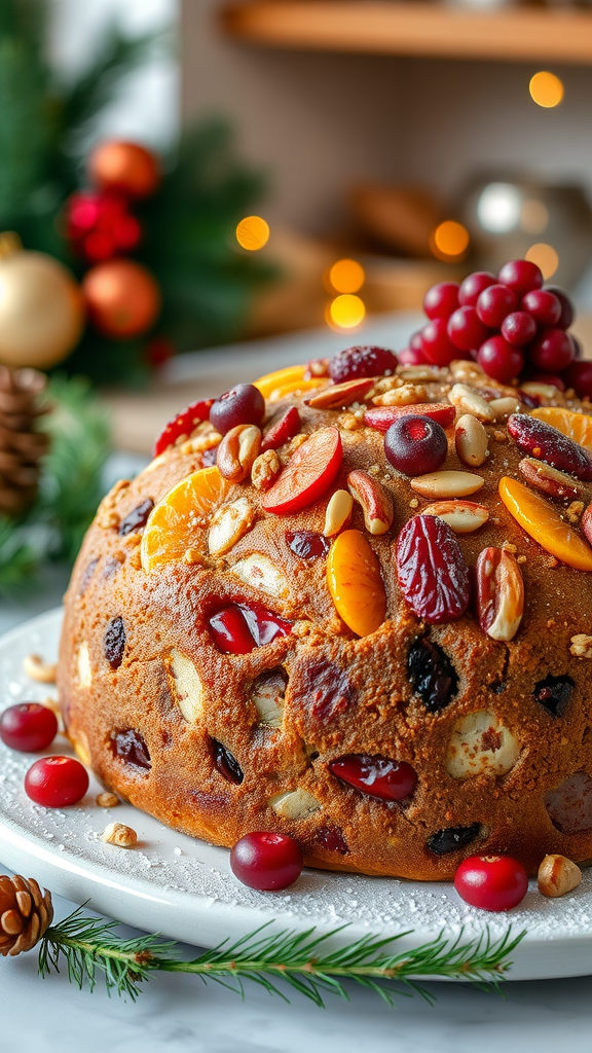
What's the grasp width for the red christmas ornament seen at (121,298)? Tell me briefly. Looks like 5.3 centimeters.
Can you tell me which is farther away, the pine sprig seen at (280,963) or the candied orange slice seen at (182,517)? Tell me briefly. That's the candied orange slice.
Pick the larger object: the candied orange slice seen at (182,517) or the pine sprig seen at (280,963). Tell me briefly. Probably the pine sprig.
